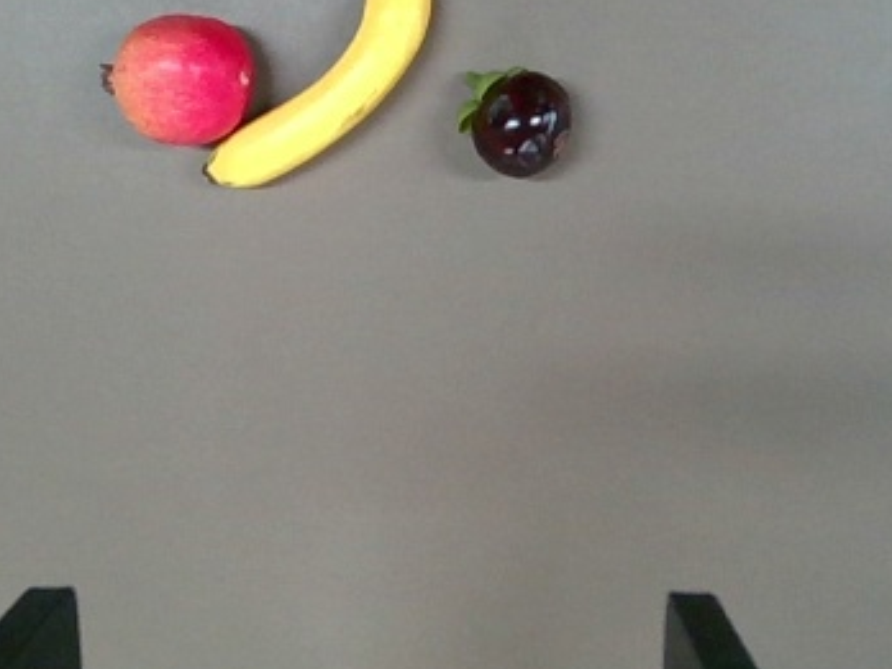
If the small dark fruit at (x=519, y=114) tows the banana behind it, which way is the pair heading in the image, left or right? Right
To look directly at the banana, should a person sharing the camera's viewpoint turn right or left? Left
